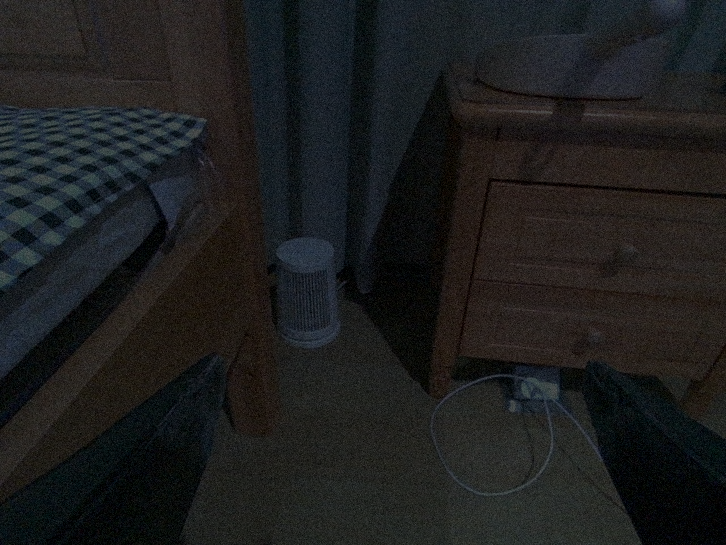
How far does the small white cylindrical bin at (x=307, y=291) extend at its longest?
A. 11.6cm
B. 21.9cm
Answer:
B. 21.9cm
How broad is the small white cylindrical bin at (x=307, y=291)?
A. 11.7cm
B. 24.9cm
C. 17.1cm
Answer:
A. 11.7cm
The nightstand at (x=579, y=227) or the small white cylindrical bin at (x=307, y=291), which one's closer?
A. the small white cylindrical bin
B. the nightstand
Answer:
B. the nightstand
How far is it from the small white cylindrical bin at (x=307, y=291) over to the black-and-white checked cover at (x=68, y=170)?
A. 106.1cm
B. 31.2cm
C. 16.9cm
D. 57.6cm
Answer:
D. 57.6cm
